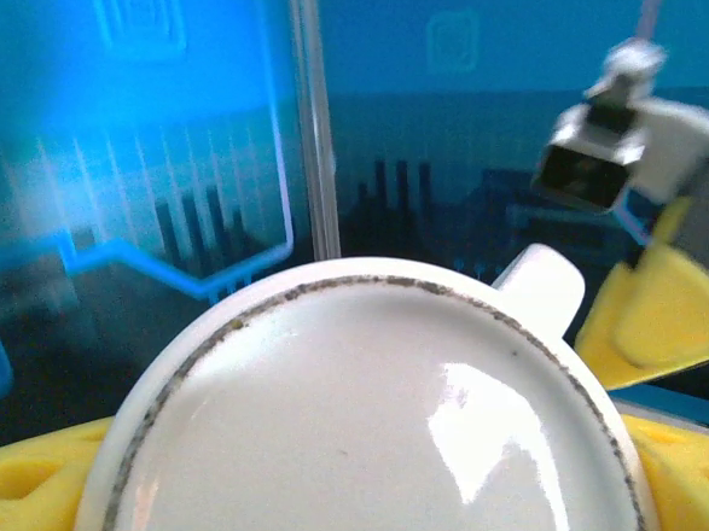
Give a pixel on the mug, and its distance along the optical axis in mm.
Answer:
(367, 438), 76 mm

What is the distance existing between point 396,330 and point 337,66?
0.792m

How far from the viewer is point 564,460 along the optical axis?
0.076m

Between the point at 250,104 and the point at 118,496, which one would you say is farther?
the point at 250,104

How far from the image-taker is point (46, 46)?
511 millimetres

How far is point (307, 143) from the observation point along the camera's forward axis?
84.8 cm

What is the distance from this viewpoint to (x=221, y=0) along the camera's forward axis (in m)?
0.671

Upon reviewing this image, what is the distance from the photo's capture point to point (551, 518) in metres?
0.074

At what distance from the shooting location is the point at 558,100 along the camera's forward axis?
0.618 m

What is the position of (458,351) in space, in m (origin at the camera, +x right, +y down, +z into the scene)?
(0.018, 0.015, 0.082)

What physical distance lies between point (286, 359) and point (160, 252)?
0.638 metres

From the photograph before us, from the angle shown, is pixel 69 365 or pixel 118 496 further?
pixel 69 365

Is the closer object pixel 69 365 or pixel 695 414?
pixel 69 365

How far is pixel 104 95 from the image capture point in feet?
1.860

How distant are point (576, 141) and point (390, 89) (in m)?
0.590

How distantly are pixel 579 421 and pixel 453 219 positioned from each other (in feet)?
2.352

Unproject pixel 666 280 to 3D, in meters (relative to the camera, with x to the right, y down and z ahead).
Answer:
(0.099, 0.005, 0.146)

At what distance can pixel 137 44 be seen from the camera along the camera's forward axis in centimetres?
58.8
